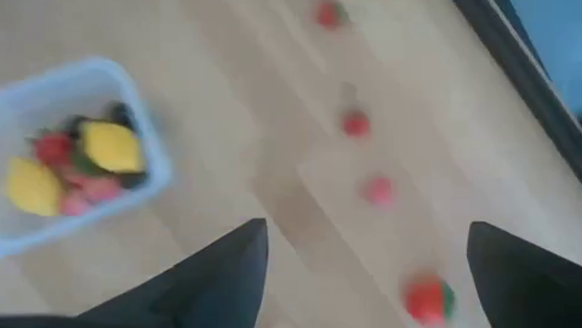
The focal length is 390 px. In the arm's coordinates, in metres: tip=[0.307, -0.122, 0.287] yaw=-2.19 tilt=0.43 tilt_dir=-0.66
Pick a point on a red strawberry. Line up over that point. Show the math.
Red strawberry: at (52, 145)
Going straight down, the gripper lands at: (338, 222)
Error right in the image: about -0.281 m
Error up in the image: about 0.074 m
Image right, in the arm's axes = (cos(yaw), sin(yaw)) = (cos(-2.19), sin(-2.19)) = (-0.580, -0.814)
Image up, in the arm's axes = (-sin(yaw), cos(yaw)) = (0.814, -0.580)
Move = error right * image right + error up * image up = -0.281 * (-0.580, -0.814) + 0.074 * (0.814, -0.580) = (0.223, 0.186) m
Goal = tip + move = (0.307, -0.122) + (0.223, 0.186) = (0.530, 0.064) m
Distance to move = sqrt(0.223^2 + 0.186^2) = 0.290 m
Lined up before the move (within 0.02 m)? 0.290 >= 0.02, so no
